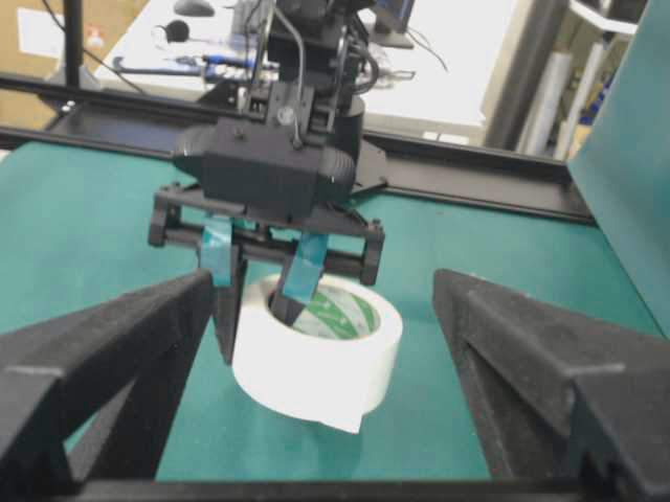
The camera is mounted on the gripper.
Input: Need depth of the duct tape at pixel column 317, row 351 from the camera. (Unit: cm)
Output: 35.9 centimeters
